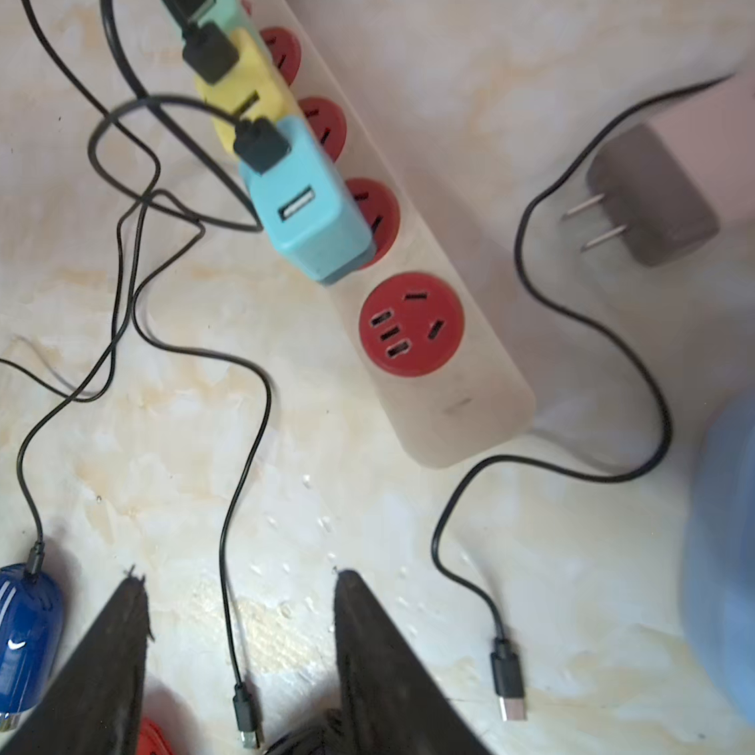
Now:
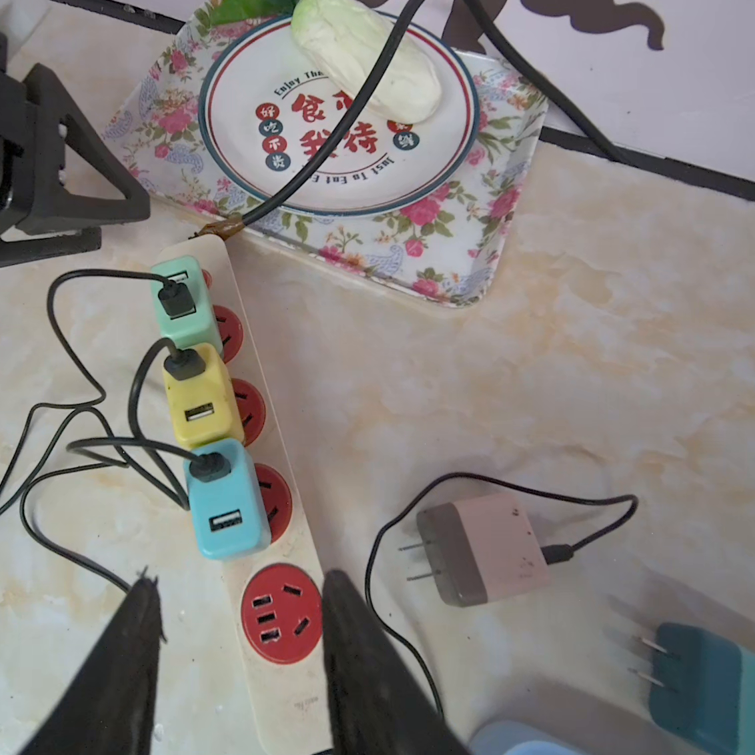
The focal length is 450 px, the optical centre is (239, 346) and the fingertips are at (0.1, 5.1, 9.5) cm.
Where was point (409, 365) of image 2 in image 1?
out of view
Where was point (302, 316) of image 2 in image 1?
[379, 8]
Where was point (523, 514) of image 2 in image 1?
out of view
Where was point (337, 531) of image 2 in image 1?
[474, 237]
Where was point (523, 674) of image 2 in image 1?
out of view
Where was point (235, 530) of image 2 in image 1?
[308, 208]
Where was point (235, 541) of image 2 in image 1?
[312, 220]
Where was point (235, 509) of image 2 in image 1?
[306, 189]
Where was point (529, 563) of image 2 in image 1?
out of view
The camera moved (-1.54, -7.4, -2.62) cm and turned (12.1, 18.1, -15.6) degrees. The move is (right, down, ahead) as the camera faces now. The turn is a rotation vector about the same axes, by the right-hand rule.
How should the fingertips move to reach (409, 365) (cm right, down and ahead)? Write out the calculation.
In image 1: out of view, so can't triangulate
Depth by eye ≈ 27.7 cm
Right of the camera = (x − centre x) × depth / focal length = (409 − 239) × 27.7 / 450 = 10.5 cm
Down from the camera = (y − centre y) × depth / focal length = (365 − 346) × 27.7 / 450 = 1.2 cm
Offset = (right, down, depth) − fingertips = (10.5, 1.2, 27.7) − (0.1, 5.1, 9.5) = (10.4, -3.9, 18.2) cm
Would closing now pinch that exact spot? no
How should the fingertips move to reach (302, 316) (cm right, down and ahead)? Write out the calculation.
In image 1: (379, 8)
Lens distortion: small, but non-square pixels can throw off triangulation
Depth by eye ≈ 29.6 cm
Right of the camera = (x − centre x) × depth / focal length = (302 − 239) × 29.6 / 450 = 4.1 cm
Down from the camera = (y − centre y) × depth / focal length = (316 − 346) × 29.6 / 450 = -2.0 cm
Offset = (right, down, depth) − fingertips = (4.1, -2.0, 29.6) − (0.1, 5.1, 9.5) = (4.0, -7.1, 20.1) cm
Would closing now pinch that exact spot? no
